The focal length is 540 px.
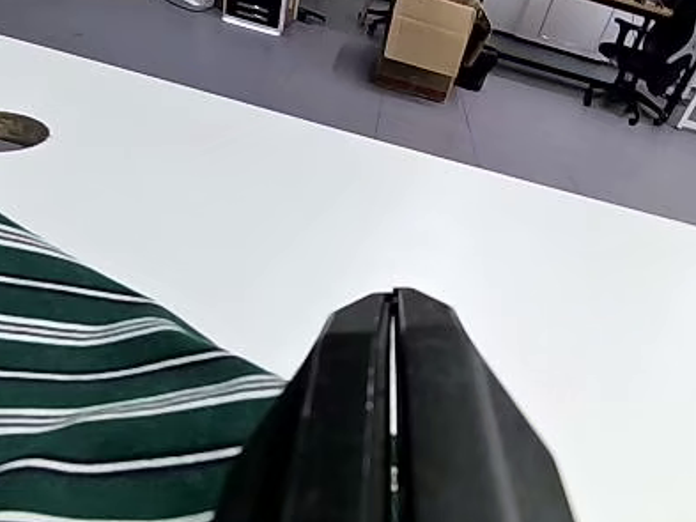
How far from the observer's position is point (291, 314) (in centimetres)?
25.4

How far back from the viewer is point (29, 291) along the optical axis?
0.216 meters

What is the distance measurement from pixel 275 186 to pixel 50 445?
201 millimetres

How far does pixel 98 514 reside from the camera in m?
0.157

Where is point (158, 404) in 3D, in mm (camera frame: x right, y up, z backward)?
(-60, -46, -185)

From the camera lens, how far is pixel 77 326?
0.207 meters

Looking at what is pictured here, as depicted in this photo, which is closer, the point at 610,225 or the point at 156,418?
the point at 156,418

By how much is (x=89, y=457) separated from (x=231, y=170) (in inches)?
8.16

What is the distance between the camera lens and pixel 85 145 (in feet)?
1.086

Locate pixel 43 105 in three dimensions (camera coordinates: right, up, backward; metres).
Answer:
(-0.188, 0.098, -0.357)

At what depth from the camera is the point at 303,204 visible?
33.2 centimetres

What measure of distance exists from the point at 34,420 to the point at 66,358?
0.083 ft

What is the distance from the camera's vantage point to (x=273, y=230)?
30.3cm

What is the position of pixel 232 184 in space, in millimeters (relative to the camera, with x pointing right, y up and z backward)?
(-68, 46, -332)

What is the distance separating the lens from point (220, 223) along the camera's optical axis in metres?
0.299

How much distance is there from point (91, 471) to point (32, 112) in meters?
0.266

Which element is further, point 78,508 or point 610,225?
point 610,225

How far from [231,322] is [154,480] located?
0.081 m

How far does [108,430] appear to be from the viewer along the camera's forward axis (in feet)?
0.577

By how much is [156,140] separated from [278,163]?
75mm

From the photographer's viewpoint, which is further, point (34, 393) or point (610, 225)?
point (610, 225)
